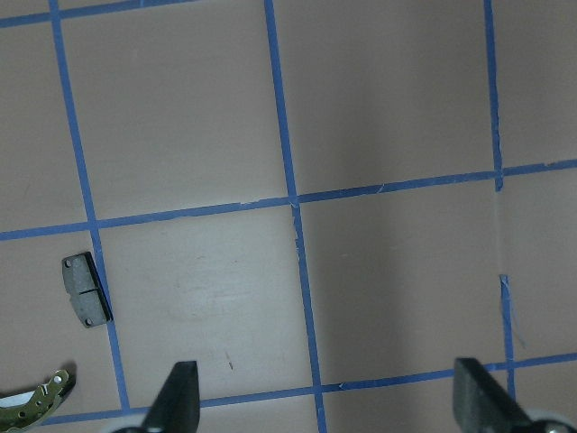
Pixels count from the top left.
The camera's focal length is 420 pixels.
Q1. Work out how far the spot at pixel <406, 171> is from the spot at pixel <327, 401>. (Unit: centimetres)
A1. Roughly 30.0 centimetres.

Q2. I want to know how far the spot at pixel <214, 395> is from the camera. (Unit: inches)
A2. Approximately 20.5 inches.

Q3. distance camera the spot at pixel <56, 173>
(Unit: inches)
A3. Maybe 19.2 inches.

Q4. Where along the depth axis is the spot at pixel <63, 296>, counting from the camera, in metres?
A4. Its depth is about 0.505 metres.

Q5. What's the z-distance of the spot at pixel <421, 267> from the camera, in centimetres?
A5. 50.4 centimetres or so.

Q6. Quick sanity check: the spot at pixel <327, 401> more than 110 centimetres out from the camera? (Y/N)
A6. N.

